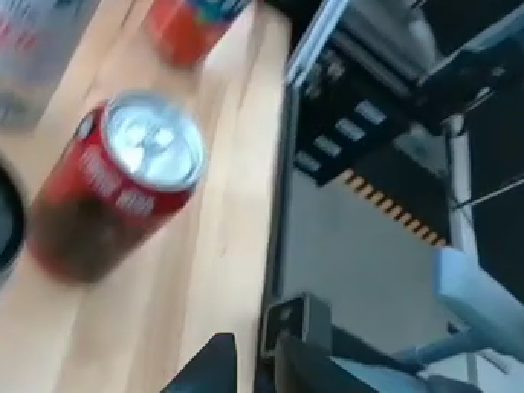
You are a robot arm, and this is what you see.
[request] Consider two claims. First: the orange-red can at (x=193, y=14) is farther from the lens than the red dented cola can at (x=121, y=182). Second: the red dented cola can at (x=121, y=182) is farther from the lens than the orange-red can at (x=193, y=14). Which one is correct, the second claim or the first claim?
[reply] The first claim
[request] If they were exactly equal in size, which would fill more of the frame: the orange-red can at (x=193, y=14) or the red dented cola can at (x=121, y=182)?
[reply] The red dented cola can
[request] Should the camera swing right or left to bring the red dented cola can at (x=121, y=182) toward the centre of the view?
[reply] Left
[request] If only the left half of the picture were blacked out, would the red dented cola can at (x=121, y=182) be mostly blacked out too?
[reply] Yes
